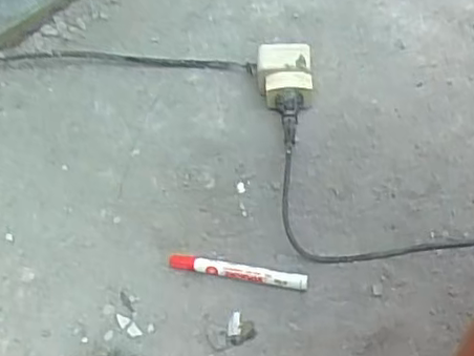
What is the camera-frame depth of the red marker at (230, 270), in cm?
71.6
